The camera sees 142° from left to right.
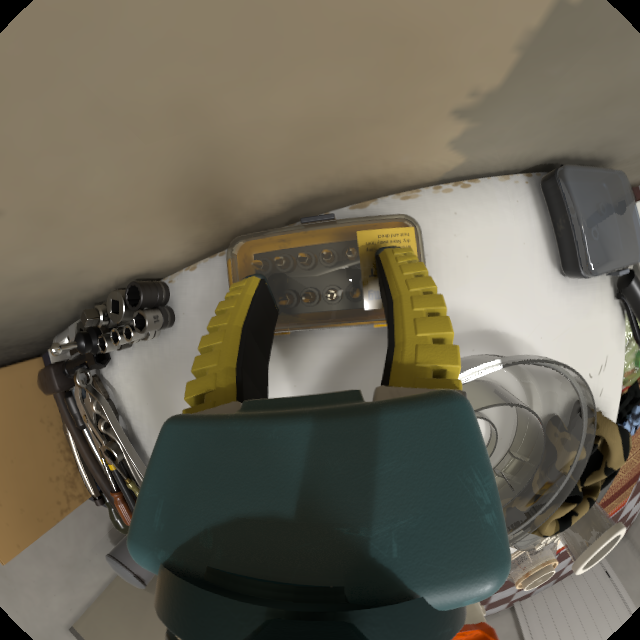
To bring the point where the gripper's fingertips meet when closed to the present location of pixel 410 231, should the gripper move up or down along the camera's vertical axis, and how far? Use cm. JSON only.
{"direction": "up", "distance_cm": 3.3}

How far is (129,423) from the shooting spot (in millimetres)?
249

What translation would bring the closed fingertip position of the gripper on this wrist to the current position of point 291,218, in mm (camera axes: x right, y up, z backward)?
(-23, 59, -47)

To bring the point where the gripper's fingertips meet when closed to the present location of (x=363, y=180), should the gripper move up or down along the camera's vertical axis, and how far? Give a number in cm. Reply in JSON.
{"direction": "up", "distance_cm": 7.0}

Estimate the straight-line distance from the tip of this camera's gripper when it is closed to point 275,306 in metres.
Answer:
0.030

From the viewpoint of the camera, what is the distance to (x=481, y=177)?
16.8 centimetres

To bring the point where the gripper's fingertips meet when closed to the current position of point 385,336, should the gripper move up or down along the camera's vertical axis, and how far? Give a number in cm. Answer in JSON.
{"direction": "down", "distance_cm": 3.0}

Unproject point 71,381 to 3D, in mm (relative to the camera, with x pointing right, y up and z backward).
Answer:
(-362, -90, -246)

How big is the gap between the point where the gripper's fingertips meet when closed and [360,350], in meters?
0.074

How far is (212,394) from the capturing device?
76 millimetres

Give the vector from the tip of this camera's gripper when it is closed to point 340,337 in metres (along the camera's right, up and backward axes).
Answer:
(0.014, -0.031, -0.056)

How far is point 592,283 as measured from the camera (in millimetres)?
150

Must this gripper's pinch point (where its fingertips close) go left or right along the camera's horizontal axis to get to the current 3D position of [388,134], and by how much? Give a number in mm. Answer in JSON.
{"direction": "right", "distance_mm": 30}

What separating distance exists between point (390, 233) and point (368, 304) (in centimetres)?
4.3

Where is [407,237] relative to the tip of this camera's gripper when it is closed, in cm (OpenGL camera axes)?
(4.9, 3.0, 0.1)

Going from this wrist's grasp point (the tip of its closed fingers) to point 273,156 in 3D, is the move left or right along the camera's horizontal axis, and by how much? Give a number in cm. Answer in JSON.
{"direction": "left", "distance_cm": 2.2}

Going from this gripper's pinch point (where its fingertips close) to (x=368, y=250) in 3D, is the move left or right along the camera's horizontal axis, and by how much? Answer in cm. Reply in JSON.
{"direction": "right", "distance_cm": 2.6}

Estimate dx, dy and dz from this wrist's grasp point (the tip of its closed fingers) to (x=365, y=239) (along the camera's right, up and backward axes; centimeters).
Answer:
(2.4, 2.8, -0.3)
